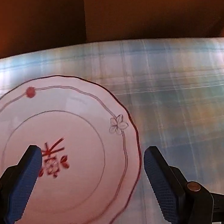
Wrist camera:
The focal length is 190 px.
- Which object has the greater depth, the surface at (118, 39) or the checked tablecloth at (214, 106)?
- The surface at (118, 39).
- what is distance between the flowered china plate at (81, 136) and the checked tablecloth at (214, 106)
- 0.172 meters.
- Is the surface at (139, 219) further away from the camera than the flowered china plate at (81, 136)? (yes/no)
- No.
- Which is closer to the camera if you compare the surface at (47, 135) and the surface at (43, 68)?
- The surface at (47, 135).
